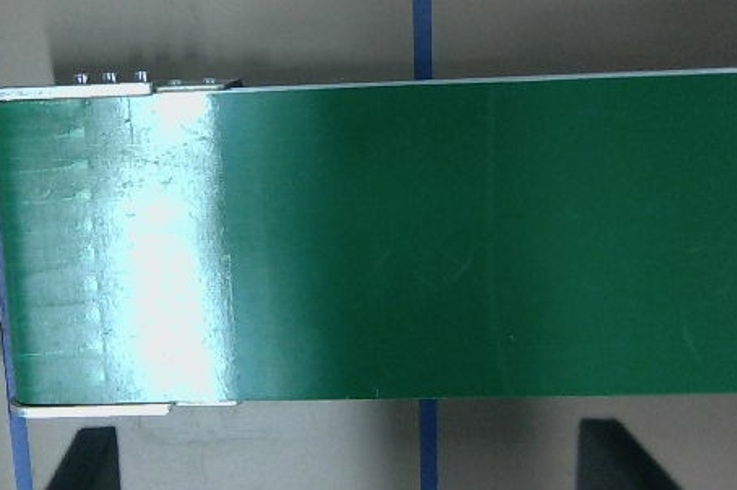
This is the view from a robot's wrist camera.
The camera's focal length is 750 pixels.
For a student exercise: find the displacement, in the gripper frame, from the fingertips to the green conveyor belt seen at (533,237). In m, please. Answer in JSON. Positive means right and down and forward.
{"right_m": 0.104, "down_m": -0.006, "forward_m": 0.192}
